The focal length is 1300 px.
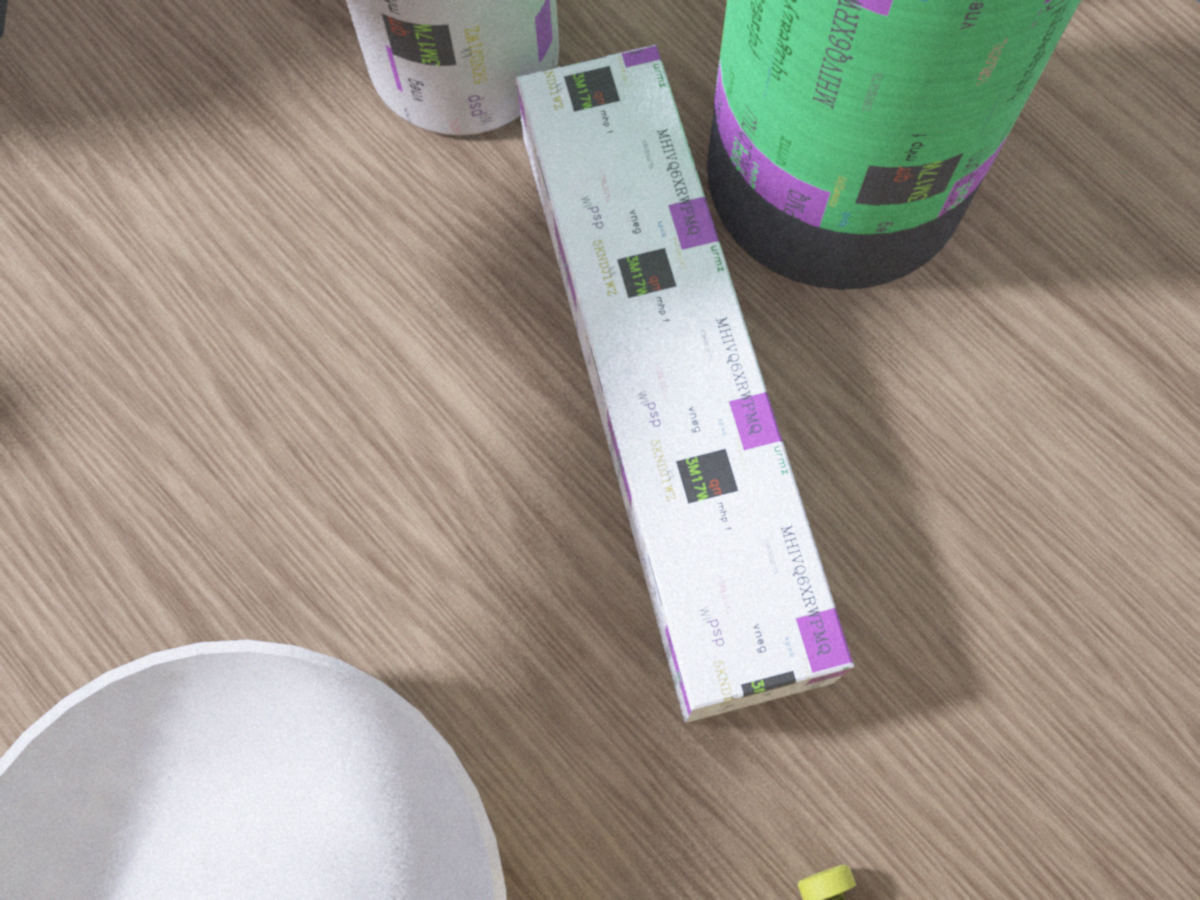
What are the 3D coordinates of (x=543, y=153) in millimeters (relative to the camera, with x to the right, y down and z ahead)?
(-17, -90, 397)

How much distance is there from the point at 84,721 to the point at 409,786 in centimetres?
9.1

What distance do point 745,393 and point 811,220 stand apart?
5.7 centimetres

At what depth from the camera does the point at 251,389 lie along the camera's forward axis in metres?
0.416

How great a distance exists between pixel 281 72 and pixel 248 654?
21.0cm

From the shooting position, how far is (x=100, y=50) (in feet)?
1.491

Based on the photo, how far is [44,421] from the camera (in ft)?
1.358

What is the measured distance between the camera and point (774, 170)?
37.2 centimetres

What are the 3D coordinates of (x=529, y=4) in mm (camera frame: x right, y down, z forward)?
(-21, -134, 392)

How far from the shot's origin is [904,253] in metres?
0.405

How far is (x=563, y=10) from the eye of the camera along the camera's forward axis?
45.7 cm

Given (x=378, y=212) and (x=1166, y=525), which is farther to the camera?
(x=378, y=212)

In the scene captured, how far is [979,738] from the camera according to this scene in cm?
38.1

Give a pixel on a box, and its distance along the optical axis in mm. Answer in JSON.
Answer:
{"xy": [679, 389], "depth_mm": 374}

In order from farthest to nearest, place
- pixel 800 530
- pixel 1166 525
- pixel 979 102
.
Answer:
pixel 1166 525 > pixel 800 530 > pixel 979 102

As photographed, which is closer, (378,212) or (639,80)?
(639,80)

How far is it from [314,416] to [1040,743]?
242 millimetres

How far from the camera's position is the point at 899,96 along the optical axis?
31.7cm
